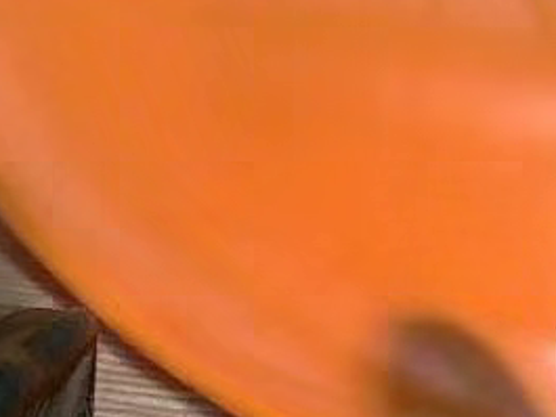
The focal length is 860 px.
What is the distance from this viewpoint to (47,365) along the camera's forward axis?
8.0 cm

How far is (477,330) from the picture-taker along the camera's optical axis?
12.5 centimetres

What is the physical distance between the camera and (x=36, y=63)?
0.519ft

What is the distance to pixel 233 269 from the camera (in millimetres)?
128

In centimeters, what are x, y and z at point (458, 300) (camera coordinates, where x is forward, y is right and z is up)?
(12.9, 2.8, -1.4)

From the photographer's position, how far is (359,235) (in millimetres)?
137

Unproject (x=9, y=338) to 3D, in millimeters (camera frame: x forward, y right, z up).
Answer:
(85, -27, -13)

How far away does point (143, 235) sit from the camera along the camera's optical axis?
0.130 meters

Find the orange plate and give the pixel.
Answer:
(422, 160)

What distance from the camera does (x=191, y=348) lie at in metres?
0.114

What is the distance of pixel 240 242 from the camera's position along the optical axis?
133 millimetres
